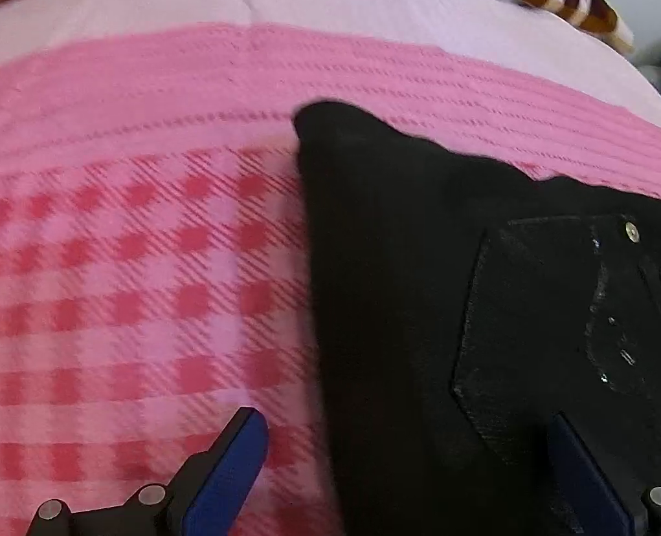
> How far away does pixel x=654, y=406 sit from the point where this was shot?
0.117 metres
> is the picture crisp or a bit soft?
it's a bit soft and grainy, though the main shapes are easy to make out.
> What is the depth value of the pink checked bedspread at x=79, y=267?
0.139 metres
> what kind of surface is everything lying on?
a pink checked cloth
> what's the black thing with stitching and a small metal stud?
a piece of clothing with a pocket
